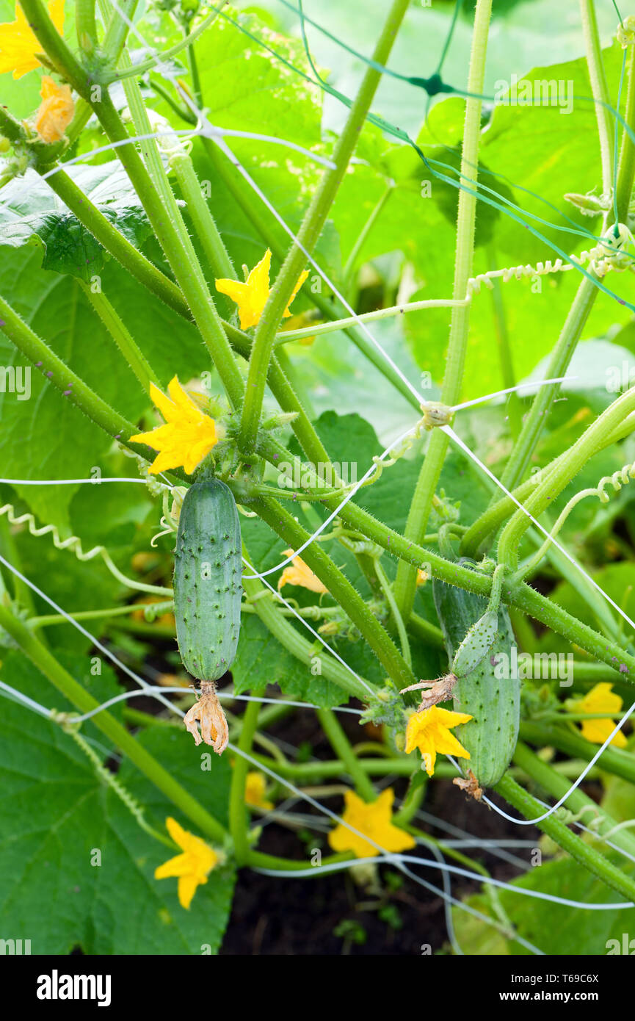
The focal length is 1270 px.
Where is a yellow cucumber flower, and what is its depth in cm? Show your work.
Location: (179, 431)
Edge pixels: (175, 376), (188, 474)
Apparent size = √((188 - 175)² + (474 - 376)²) = 99 px
Actual size ≈ 3.9 cm
Distance from the camera = focal length · actual size / apparent size = 1270 · 3.9 / 99 = 50.0 cm
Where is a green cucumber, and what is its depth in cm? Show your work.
Location: (481, 683)
Edge pixels: (460, 560), (497, 781)
Apparent size = √((497 - 460)² + (781 - 560)²) = 224 px
Actual size ≈ 10.1 cm
Distance from the camera = focal length · actual size / apparent size = 1270 · 10.1 / 224 = 57.3 cm
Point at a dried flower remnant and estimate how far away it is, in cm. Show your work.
Location: (208, 720)
Edge pixels: (201, 681), (217, 754)
Apparent size = √((217 - 201)² + (754 - 681)²) = 75 px
Actual size ≈ 3.1 cm
Distance from the camera = focal length · actual size / apparent size = 1270 · 3.1 / 75 = 52.5 cm
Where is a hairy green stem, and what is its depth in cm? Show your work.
Location: (340, 591)
Edge pixels: (264, 499), (412, 683)
Apparent size = √((412 - 264)² + (683 - 499)²) = 236 px
Actual size ≈ 10.8 cm
Distance from the camera = focal length · actual size / apparent size = 1270 · 10.8 / 236 = 58.1 cm
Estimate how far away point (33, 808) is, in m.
0.800
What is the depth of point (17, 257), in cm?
75.0
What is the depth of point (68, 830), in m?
0.798
